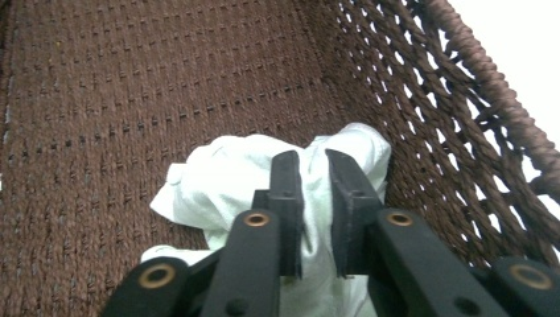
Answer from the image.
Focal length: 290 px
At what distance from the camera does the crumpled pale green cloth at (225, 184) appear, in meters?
approx. 0.110 m

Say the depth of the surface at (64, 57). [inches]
approx. 9.6 in

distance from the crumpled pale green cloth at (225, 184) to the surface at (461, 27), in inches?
approx. 4.0 in

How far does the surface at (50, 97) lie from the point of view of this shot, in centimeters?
approx. 22.7 cm

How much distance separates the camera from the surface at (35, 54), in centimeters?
approx. 24.5 cm

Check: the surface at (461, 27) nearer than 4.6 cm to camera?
no

